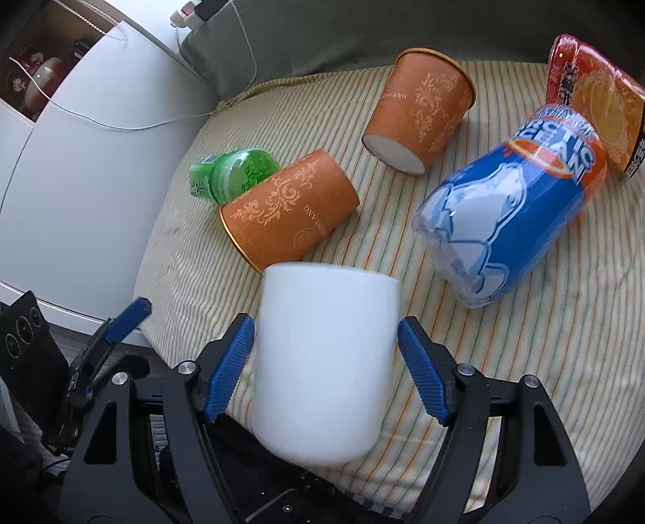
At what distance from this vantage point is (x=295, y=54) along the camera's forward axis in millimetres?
309

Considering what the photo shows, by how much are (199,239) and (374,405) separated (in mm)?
284

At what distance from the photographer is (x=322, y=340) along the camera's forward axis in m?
0.094

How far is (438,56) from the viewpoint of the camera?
11.8 cm

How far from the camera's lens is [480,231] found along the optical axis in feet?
0.268

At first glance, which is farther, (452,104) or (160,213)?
(160,213)

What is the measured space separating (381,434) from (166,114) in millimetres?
653

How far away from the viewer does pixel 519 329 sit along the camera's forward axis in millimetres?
104

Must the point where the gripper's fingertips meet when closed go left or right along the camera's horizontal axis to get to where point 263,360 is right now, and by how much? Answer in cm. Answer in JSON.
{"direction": "left", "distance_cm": 2.9}

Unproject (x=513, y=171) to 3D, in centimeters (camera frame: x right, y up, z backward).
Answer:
(8.2, 3.6, -8.0)

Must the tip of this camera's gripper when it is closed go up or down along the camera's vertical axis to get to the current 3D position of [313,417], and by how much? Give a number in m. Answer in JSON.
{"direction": "down", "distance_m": 0.029}

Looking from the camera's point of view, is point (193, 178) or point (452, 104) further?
point (193, 178)

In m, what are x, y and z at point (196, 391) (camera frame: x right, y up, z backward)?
(-0.042, -0.045, -0.065)

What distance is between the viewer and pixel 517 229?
2.99 inches

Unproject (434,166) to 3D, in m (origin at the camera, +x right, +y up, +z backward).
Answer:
(0.084, 0.068, -0.168)

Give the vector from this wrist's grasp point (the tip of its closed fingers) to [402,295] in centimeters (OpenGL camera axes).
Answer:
(4.8, 1.1, -2.1)

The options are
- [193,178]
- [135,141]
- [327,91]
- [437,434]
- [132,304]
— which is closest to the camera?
[437,434]

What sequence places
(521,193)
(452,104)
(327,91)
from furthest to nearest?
(327,91) > (452,104) > (521,193)

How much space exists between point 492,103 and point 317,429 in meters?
0.272

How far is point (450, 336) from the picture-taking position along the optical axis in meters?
0.126

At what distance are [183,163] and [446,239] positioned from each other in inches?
20.62

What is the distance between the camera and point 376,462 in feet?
0.375

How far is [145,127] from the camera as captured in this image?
15.11 inches

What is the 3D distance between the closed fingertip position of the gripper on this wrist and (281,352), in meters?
0.038

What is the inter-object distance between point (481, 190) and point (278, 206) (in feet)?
0.371

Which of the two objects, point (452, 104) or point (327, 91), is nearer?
point (452, 104)

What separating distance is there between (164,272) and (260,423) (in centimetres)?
31.8
